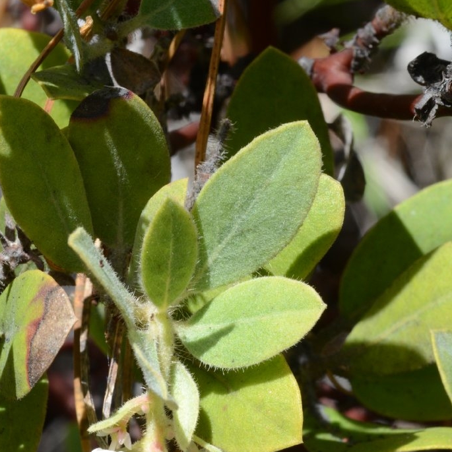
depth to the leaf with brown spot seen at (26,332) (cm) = 14.1
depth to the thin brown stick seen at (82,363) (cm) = 16.6
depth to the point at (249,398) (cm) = 14.2
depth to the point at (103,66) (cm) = 16.4
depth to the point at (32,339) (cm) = 14.0
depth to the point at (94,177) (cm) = 15.1
